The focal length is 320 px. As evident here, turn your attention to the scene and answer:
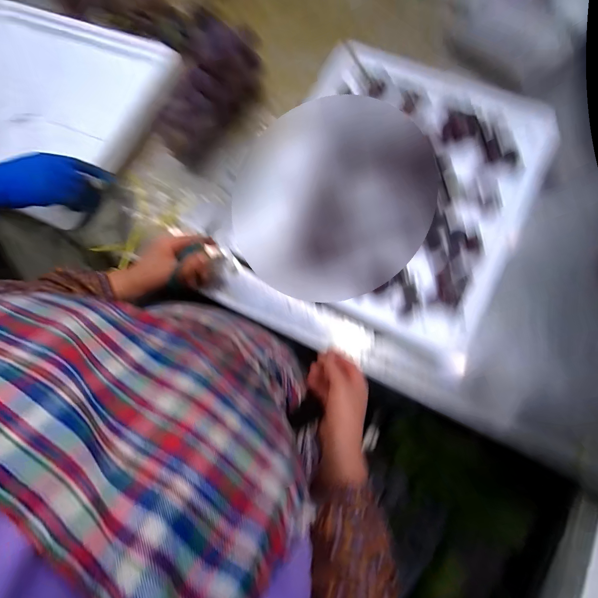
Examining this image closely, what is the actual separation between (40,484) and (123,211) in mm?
521

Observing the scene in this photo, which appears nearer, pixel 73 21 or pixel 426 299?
pixel 426 299

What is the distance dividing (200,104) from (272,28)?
0.34 meters

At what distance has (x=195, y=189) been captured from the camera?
577 mm

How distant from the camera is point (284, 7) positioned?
700mm

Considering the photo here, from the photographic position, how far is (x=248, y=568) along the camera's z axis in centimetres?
15.5

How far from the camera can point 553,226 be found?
0.53 metres

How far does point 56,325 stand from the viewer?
0.669 ft

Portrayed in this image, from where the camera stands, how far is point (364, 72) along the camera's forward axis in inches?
22.65

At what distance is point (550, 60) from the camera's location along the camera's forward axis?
55.6 centimetres

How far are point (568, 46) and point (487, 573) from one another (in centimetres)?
95.0

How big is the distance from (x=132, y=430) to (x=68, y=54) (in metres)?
0.85

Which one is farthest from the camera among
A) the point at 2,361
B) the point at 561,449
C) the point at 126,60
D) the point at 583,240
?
the point at 126,60

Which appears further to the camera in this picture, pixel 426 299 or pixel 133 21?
pixel 133 21

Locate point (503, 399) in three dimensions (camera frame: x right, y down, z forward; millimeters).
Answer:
(297, 146, 466)

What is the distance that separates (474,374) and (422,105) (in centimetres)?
44.8

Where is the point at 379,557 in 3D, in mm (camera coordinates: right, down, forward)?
(77, 248, 307)

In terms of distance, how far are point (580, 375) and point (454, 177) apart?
0.35m

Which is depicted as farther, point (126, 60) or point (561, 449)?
point (126, 60)

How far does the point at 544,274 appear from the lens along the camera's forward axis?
0.54 metres

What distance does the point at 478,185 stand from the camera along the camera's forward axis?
0.51 meters

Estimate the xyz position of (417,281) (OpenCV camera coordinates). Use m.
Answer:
(0.177, -0.027, 0.476)

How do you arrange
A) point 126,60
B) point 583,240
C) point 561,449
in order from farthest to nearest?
point 126,60, point 583,240, point 561,449
